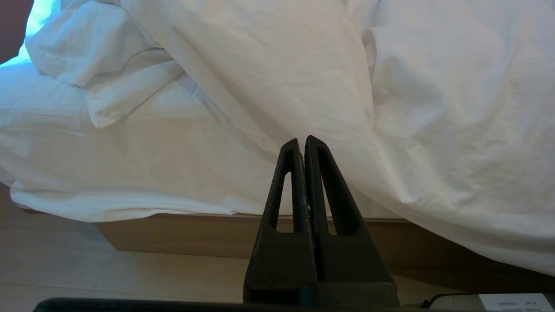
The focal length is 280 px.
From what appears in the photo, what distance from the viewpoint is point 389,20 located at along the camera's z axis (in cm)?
40.1

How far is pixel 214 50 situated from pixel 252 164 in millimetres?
206

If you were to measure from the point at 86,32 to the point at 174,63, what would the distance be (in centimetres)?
18.1

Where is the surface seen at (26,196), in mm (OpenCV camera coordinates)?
(-610, 88, 667)

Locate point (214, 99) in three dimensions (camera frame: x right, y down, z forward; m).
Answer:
(-0.092, -0.087, 0.405)

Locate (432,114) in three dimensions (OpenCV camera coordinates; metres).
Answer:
(0.187, -0.055, 0.338)

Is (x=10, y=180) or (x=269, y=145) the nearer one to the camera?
(x=269, y=145)

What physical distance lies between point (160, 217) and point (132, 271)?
0.332 metres

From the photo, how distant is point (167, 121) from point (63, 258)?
0.770 meters

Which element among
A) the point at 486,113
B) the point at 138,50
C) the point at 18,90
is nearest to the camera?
the point at 486,113

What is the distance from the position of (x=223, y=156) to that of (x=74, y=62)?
34.1cm

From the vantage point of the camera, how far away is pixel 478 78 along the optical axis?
13.47 inches

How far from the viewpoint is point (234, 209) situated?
1.832 feet

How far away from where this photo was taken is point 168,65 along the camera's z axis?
485 millimetres

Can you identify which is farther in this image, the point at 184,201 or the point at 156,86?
the point at 184,201

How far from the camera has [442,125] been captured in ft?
1.098

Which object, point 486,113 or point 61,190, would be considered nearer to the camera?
point 486,113

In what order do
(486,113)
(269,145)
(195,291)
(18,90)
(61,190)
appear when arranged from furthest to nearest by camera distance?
(195,291)
(61,190)
(18,90)
(269,145)
(486,113)

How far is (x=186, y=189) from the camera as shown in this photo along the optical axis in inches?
22.42

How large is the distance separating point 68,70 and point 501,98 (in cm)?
70.6

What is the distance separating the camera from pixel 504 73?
0.343 m

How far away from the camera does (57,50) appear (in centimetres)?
52.7

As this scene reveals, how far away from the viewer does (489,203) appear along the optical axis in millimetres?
345
